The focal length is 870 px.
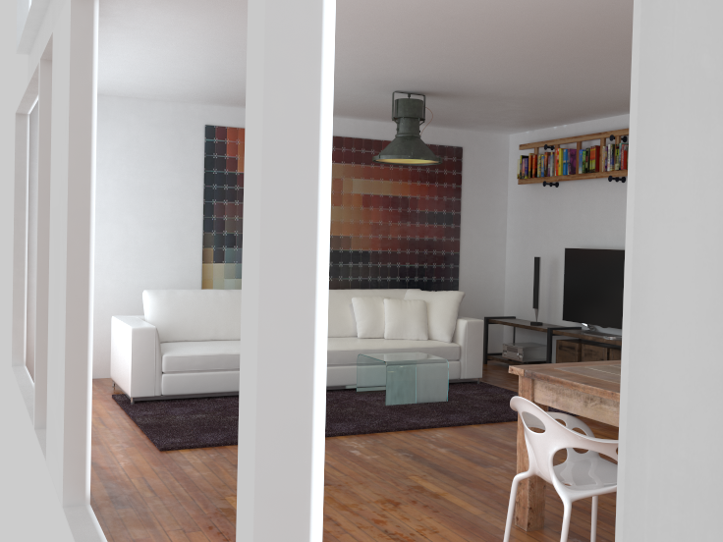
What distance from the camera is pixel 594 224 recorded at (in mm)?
8199

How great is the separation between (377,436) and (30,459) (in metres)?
4.30

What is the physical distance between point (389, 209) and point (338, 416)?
3210mm

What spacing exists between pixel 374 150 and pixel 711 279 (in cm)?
840

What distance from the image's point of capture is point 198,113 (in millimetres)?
8158

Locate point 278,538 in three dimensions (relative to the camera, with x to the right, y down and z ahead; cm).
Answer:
(-12, 39, 128)

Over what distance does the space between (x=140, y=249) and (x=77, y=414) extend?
449cm

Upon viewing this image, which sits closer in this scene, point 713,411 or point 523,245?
point 713,411

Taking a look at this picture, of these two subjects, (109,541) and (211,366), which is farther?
(211,366)

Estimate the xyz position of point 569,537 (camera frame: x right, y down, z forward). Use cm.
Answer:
(92, 118, 381)

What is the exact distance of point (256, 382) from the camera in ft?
4.12

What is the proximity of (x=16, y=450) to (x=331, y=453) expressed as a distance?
176 inches

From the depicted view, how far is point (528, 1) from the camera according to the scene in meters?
4.30

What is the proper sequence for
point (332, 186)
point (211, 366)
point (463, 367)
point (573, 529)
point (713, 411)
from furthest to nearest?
point (332, 186) → point (463, 367) → point (211, 366) → point (573, 529) → point (713, 411)

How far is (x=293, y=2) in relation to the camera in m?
1.25

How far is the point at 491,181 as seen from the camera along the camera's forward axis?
31.1 ft

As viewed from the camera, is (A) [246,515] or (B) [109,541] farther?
(B) [109,541]

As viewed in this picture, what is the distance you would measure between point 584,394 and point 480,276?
235 inches

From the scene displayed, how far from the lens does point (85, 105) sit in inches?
142

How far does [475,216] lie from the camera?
9415mm

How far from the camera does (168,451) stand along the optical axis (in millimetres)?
5291

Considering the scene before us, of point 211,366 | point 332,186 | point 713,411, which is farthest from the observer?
point 332,186

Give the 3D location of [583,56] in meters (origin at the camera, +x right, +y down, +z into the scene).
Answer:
(1.42, -1.37, 5.49)
